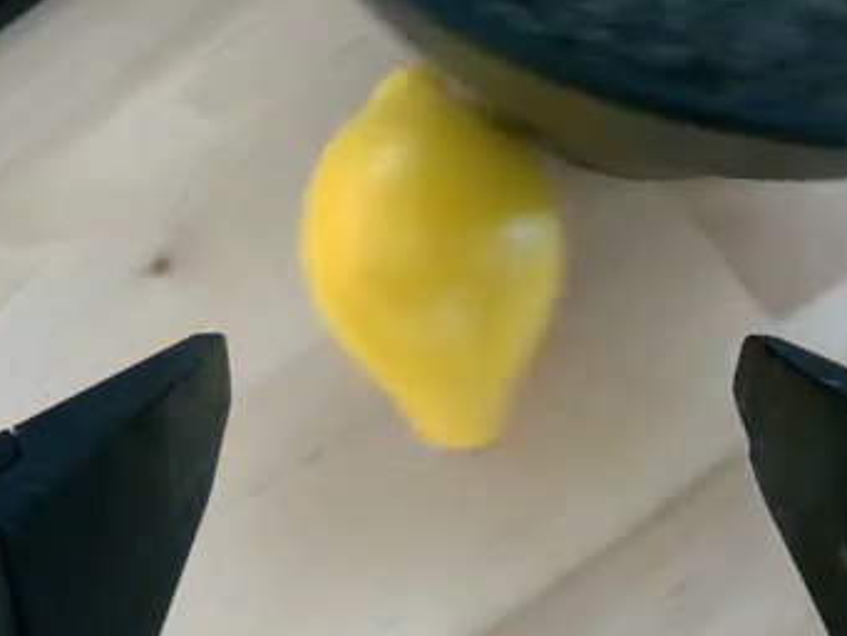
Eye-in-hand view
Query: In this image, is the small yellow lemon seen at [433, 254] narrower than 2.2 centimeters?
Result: nope
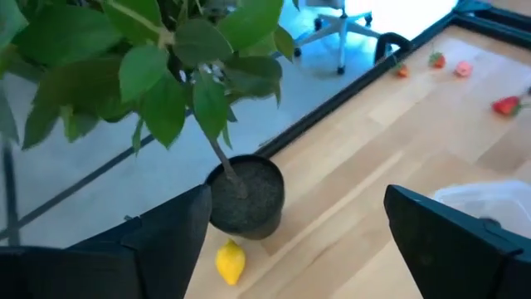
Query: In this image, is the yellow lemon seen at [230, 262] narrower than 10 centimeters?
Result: yep
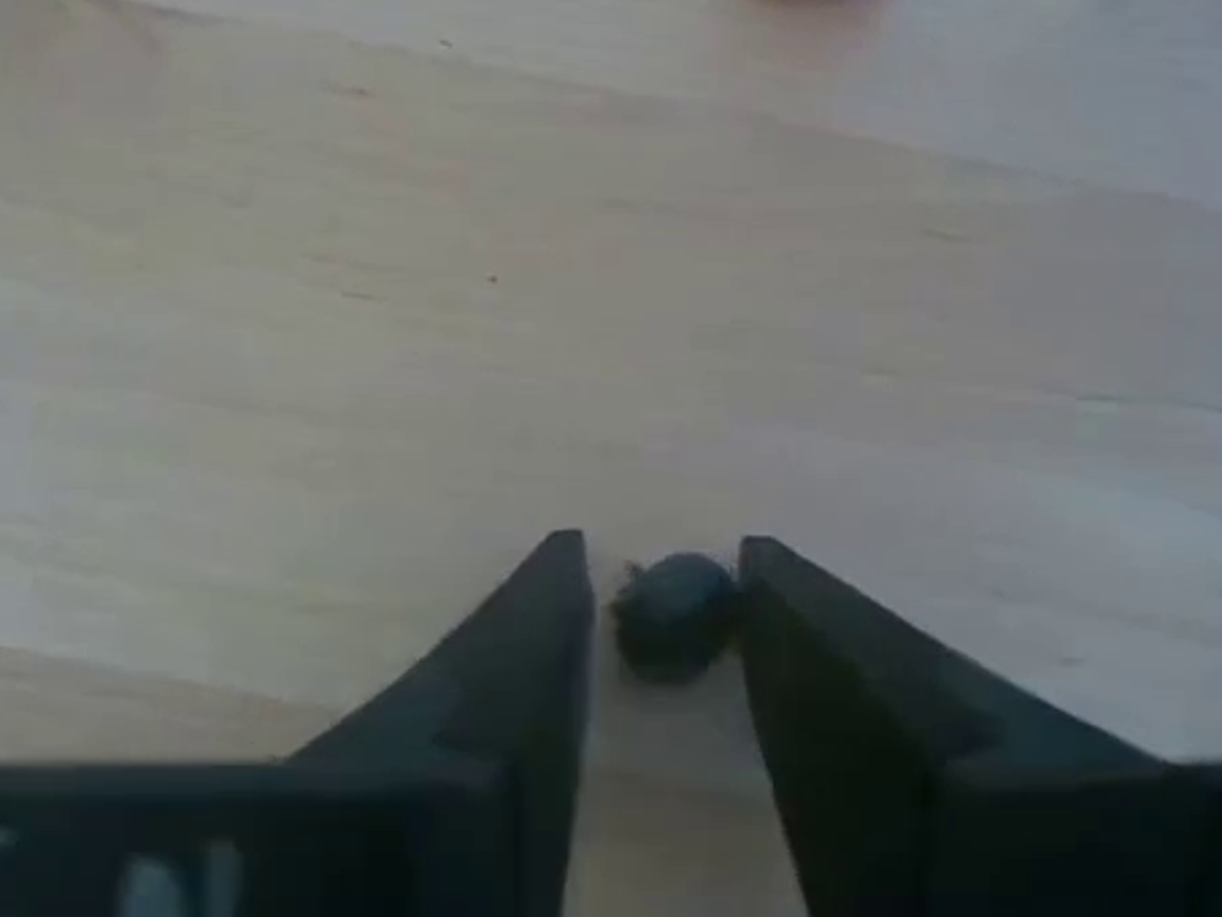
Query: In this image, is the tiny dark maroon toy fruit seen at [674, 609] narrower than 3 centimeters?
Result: yep
